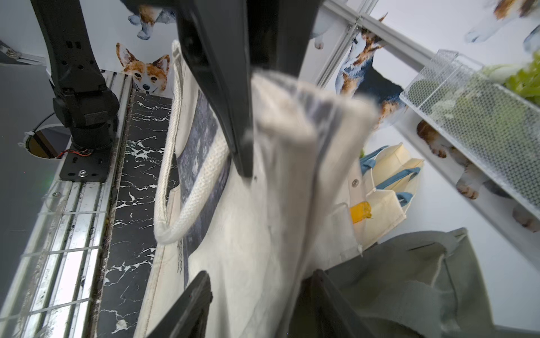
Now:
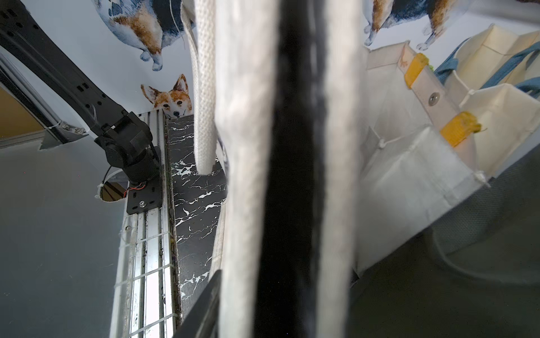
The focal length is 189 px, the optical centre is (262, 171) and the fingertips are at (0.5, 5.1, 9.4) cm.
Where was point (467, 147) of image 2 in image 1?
[360, 226]
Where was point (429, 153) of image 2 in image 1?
[341, 222]
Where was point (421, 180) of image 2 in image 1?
[331, 238]
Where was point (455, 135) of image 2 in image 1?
[357, 215]
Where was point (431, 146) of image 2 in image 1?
[343, 218]
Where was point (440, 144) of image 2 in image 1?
[348, 219]
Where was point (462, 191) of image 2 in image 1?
[349, 254]
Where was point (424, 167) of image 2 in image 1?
[335, 230]
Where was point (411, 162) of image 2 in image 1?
[330, 223]
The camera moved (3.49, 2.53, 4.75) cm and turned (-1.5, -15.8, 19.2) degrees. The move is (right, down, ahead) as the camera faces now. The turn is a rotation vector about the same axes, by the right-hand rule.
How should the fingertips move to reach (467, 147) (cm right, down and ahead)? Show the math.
Same point in image 1: (360, 226)
Lens distortion: small, but non-square pixels can throw off triangulation
Depth by eye ≈ 17.1 cm
Right of the camera ≈ 18.7 cm
Down from the camera ≈ -2.0 cm
Offset = (right, down, depth) - fingertips = (18.7, -2.0, 17.1) - (0.5, 5.1, 9.4) = (18.2, -7.1, 7.7) cm
Between the fingers? no
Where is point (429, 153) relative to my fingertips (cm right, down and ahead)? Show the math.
Same point in image 1: (341, 222)
Lens distortion: small, but non-square pixels can throw off triangulation
Depth by eye ≈ 17.6 cm
Right of the camera ≈ 15.6 cm
Down from the camera ≈ -1.5 cm
Offset = (right, down, depth) - fingertips = (15.6, -1.5, 17.6) - (0.5, 5.1, 9.4) = (15.1, -6.6, 8.2) cm
Between the fingers? no
